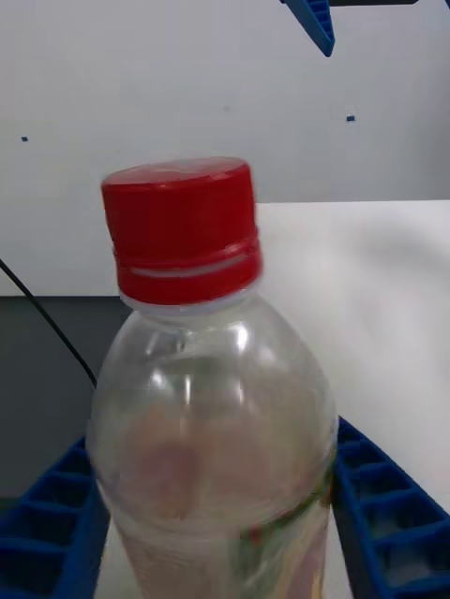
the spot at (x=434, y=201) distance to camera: 0.78m
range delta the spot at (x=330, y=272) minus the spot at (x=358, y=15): -0.79m
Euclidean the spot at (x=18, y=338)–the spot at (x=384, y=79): 1.95m
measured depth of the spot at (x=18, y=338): 1.78m
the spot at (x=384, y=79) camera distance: 1.39m
